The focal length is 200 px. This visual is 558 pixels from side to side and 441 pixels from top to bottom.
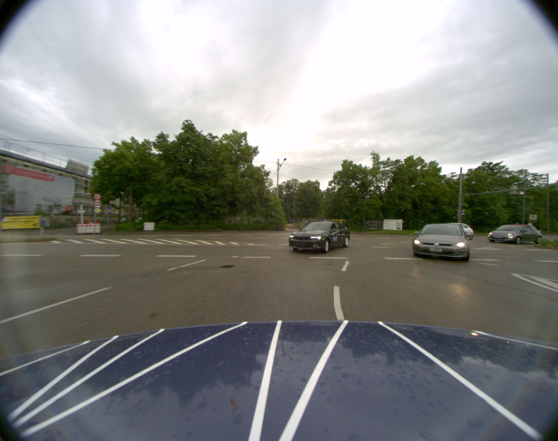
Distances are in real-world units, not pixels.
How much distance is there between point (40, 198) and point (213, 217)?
33.7 meters

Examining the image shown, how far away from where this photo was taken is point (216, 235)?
20.4 m

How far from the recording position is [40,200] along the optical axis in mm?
34808

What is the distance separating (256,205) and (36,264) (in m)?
22.4

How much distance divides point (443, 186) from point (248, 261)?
35254 mm

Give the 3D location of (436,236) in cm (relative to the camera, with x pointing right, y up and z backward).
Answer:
(655, -56, -820)

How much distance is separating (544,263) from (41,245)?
2445 cm

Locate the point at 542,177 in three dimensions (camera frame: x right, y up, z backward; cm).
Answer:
(5009, 868, -3738)

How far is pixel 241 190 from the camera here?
84.7 feet

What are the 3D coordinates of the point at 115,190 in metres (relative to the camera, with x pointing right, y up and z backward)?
(-23.24, 4.49, -27.70)

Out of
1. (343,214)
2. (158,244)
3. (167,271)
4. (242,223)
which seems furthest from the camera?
(343,214)

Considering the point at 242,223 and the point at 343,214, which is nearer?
the point at 242,223

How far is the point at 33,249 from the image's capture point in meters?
10.1

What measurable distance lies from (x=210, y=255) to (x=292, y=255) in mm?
3670

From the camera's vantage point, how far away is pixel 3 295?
423 cm

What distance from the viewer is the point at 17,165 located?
31.9m

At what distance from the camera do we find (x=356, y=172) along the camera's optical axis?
31.7 meters

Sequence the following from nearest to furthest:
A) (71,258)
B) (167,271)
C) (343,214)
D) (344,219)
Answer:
(167,271)
(71,258)
(344,219)
(343,214)

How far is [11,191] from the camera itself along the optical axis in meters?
30.4

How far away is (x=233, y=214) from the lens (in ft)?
116

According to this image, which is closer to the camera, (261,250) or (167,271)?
(167,271)

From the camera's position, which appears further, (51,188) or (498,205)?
(51,188)

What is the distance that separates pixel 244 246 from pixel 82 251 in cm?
765
